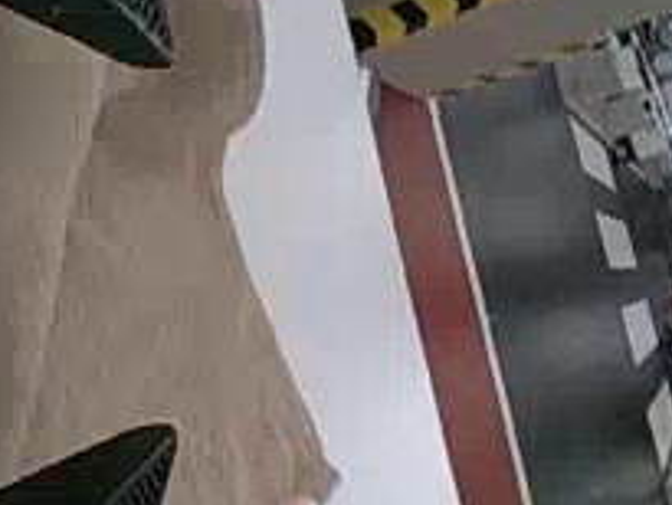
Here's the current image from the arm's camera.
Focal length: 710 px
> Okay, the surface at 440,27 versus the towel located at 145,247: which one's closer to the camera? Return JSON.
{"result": "towel located at 145,247"}
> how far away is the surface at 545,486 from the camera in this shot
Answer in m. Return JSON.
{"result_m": 3.257}
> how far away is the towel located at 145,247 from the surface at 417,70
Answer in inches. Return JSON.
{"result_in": 97.5}
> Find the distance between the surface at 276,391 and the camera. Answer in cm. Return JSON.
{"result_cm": 39.6}
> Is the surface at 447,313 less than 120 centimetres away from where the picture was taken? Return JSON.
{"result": false}
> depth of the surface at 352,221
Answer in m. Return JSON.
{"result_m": 0.534}
